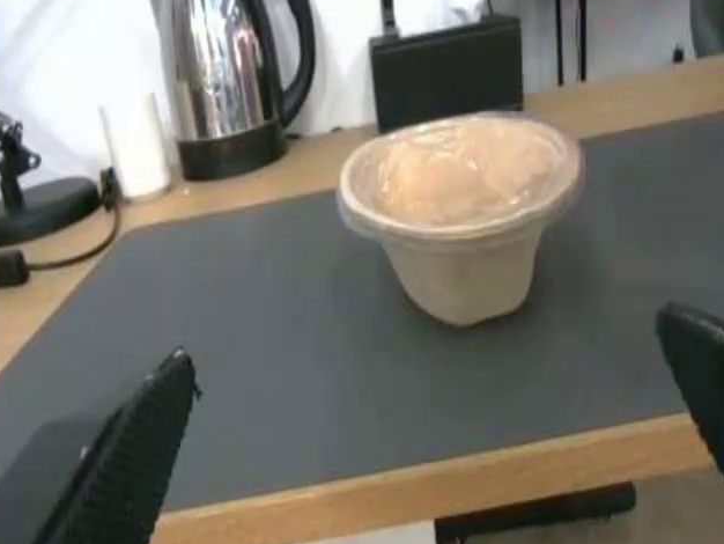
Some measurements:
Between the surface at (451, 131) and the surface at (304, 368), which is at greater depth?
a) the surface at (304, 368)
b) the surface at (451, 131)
b)
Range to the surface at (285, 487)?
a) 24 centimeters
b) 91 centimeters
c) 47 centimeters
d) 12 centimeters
a)
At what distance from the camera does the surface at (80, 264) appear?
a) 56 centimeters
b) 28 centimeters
a)
